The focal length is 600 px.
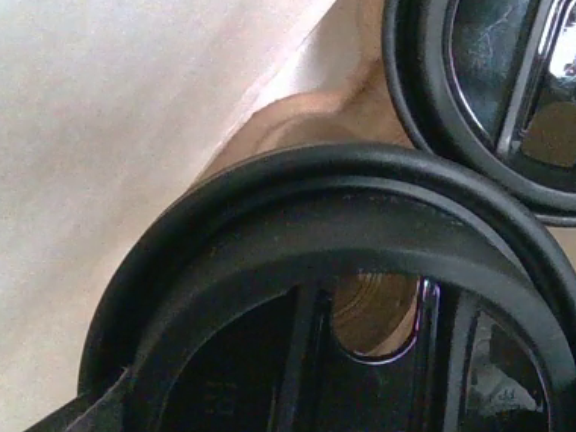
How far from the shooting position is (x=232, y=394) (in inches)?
3.49

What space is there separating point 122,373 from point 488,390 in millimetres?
56

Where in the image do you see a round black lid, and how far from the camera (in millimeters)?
(341,364), 90 millimeters

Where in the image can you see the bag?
(99, 61)

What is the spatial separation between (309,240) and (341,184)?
0.016m

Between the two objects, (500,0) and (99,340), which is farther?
(500,0)

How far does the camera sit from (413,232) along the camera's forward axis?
0.084m

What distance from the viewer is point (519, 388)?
3.48 inches

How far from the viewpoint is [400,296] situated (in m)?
0.090

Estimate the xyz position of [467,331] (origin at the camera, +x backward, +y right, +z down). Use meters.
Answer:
(-0.085, 0.026, 0.017)

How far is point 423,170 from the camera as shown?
0.093m

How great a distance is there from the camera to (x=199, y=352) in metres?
0.088

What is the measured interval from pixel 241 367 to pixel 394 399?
0.078 ft

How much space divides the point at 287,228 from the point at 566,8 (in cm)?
9.0

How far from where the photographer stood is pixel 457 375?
86 millimetres

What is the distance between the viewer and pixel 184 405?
0.088 metres

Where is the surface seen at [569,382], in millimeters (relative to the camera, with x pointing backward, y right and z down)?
(-86, 42, 25)

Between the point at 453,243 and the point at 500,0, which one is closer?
the point at 453,243
